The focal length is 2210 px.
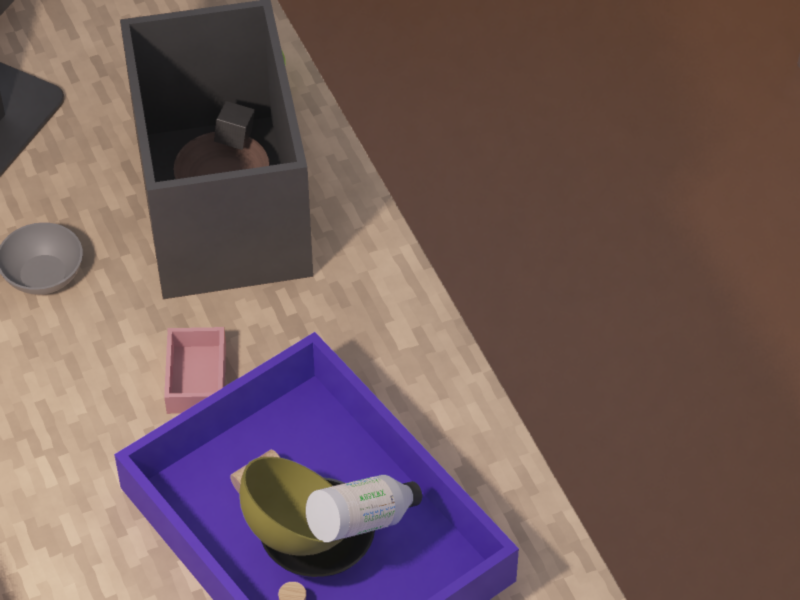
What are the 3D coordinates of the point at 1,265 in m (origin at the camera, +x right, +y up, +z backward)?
(-0.521, 0.045, -2.888)

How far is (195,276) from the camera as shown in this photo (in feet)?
9.404

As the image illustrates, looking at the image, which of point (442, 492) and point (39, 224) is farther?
point (39, 224)

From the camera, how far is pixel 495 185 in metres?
3.979

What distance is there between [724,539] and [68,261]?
1.212 metres

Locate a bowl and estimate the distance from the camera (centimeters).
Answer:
[281, 504], 265.6 centimeters

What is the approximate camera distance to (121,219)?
297.4 cm

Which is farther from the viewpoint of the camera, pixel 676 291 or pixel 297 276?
pixel 676 291

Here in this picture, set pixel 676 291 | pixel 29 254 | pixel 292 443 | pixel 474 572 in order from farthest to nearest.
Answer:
pixel 676 291 > pixel 29 254 > pixel 292 443 > pixel 474 572

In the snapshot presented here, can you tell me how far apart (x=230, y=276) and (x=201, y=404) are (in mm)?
242

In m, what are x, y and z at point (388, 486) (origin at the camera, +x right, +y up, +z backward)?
(-0.013, -0.218, -2.584)

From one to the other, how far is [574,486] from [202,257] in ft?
3.242

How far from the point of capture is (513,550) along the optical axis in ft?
8.433

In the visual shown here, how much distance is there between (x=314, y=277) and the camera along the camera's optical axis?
2.913 metres

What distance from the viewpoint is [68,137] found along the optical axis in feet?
10.055

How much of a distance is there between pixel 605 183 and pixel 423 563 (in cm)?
147.8

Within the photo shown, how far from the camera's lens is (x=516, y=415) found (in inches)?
109.35

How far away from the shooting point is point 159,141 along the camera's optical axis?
3056 millimetres

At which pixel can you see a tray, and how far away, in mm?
(193,366), 2821 mm
